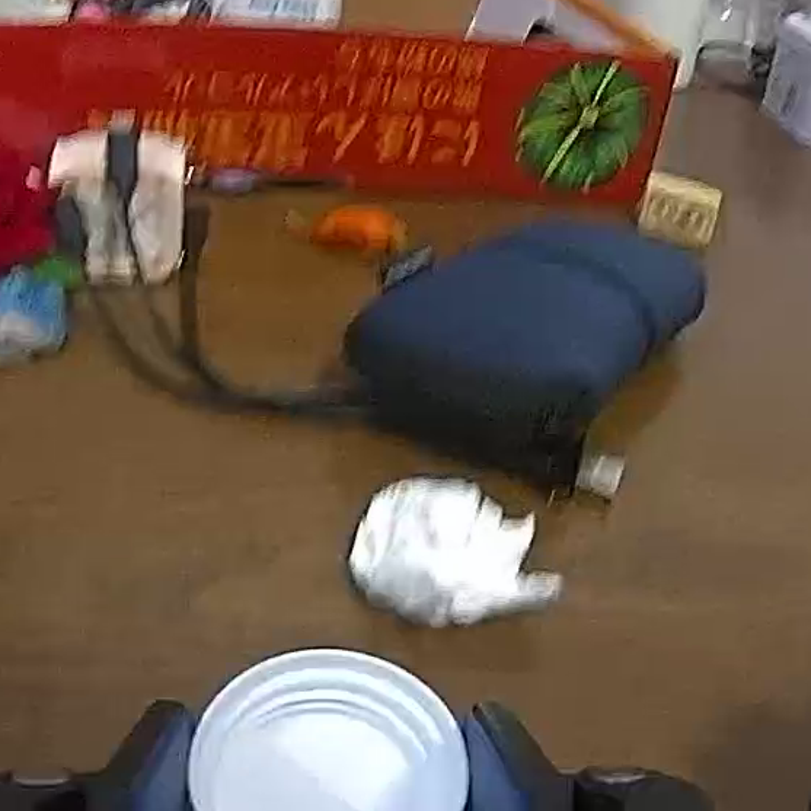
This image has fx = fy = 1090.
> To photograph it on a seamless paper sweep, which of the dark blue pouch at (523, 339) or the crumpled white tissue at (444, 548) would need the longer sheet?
The dark blue pouch
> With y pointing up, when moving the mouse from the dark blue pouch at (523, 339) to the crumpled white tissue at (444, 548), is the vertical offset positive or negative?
Negative
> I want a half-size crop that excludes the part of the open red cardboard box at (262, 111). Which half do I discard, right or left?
Left
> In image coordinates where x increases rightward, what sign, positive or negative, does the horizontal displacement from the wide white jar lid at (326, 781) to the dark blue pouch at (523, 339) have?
Positive
